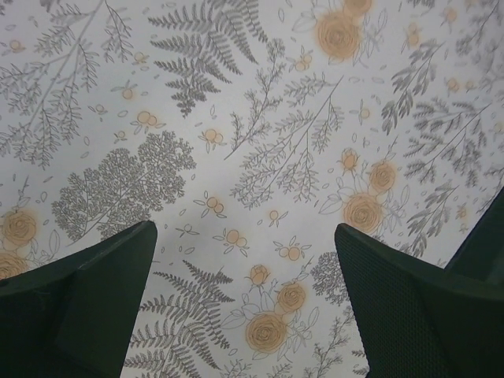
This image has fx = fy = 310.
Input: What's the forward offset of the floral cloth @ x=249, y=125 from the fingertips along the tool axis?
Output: Approximately 145 millimetres.
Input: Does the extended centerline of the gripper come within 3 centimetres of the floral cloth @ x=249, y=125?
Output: No.
